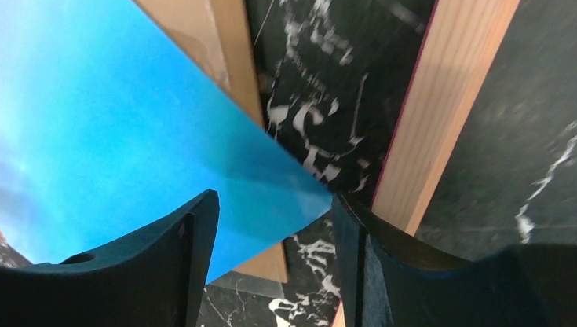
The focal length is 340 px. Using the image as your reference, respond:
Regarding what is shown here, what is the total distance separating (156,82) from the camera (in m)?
0.150

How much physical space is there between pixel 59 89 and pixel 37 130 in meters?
0.045

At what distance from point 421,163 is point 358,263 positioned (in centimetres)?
4.5

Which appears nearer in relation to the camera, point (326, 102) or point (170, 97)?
point (326, 102)

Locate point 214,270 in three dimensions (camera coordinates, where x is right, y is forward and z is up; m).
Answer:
(-0.046, 0.211, -0.066)

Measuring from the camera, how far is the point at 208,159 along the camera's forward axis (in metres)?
0.165

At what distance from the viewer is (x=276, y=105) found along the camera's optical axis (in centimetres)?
13.9

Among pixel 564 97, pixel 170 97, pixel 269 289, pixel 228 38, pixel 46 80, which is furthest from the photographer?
pixel 269 289

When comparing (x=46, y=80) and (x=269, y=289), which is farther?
(x=269, y=289)

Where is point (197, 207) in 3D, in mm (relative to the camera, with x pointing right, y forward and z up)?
(-32, 119, -15)

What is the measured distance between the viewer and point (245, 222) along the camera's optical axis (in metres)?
0.180

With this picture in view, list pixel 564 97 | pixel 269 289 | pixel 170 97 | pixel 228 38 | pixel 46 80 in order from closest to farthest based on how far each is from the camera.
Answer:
pixel 564 97 → pixel 228 38 → pixel 170 97 → pixel 46 80 → pixel 269 289

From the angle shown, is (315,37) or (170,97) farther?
(170,97)

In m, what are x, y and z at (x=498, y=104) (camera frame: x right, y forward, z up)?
(0.069, 0.110, 0.019)

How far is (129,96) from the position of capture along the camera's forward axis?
0.527 feet

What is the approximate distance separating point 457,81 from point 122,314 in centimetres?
10.3

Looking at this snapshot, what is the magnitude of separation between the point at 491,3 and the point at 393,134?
0.157ft

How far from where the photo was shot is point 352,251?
0.102 meters

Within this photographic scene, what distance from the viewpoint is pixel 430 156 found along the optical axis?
11.5 centimetres

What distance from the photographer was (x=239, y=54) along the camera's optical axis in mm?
130

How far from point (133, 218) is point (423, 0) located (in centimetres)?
19.8

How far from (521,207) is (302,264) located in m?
0.108

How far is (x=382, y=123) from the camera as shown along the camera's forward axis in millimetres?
128
